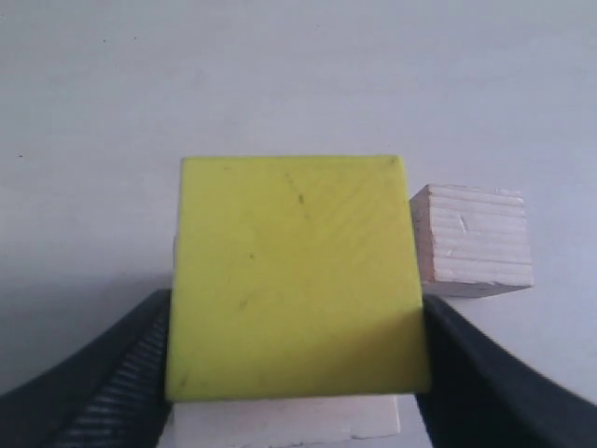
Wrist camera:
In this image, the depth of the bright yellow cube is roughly 3.9 inches.
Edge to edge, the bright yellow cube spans 2.1 inches.
